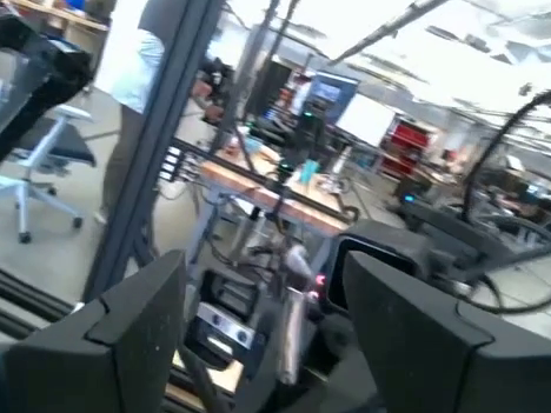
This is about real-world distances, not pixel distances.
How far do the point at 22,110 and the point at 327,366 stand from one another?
461mm

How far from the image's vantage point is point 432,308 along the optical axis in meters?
0.075

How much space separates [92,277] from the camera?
1.520ft

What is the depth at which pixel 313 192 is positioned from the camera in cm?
204.8

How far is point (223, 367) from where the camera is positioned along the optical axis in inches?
9.08

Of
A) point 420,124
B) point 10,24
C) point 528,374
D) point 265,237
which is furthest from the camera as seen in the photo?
point 420,124

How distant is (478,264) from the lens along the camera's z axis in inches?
9.74

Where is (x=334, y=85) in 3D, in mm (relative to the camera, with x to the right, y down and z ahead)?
(428, -894, 2865)

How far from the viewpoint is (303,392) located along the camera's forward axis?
0.515 ft

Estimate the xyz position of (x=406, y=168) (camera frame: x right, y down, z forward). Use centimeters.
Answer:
(166.5, -48.7, 511.3)

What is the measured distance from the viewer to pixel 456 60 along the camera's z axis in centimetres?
467.7

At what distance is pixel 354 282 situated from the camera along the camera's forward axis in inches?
4.02

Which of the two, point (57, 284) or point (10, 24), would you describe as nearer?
point (10, 24)

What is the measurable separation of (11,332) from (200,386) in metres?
0.275

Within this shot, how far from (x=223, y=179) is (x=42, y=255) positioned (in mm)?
1096

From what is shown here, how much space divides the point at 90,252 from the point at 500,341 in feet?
7.663

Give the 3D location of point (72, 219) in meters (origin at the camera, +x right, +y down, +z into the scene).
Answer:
(-1.305, 0.083, 2.328)

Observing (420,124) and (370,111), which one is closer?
(370,111)

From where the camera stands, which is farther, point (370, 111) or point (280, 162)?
point (370, 111)

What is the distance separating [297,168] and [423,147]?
351.7 cm

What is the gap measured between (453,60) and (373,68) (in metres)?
0.887

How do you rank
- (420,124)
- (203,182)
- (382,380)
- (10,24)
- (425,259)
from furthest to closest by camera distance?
(420,124), (203,182), (10,24), (425,259), (382,380)

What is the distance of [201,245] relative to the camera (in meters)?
1.787
